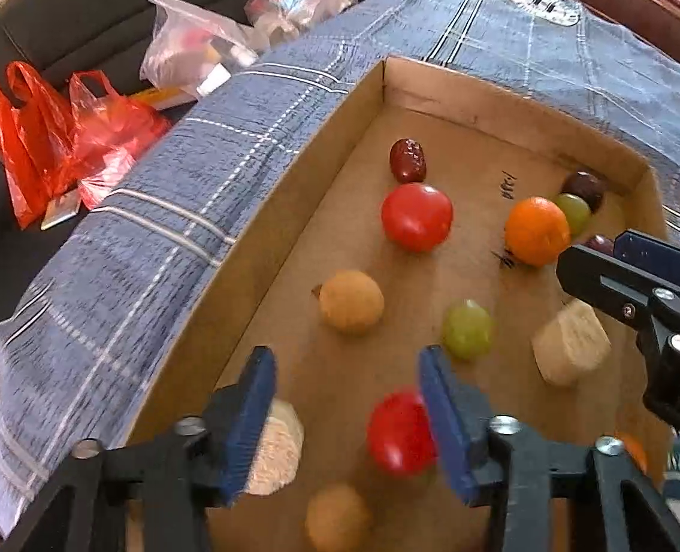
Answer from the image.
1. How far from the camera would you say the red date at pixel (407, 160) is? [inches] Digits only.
7.6
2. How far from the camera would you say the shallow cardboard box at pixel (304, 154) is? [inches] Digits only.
6.7
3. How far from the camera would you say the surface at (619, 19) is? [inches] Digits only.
18.5
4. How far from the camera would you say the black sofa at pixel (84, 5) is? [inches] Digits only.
21.1
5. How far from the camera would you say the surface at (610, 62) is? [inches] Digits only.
12.2
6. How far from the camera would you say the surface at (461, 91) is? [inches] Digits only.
8.4
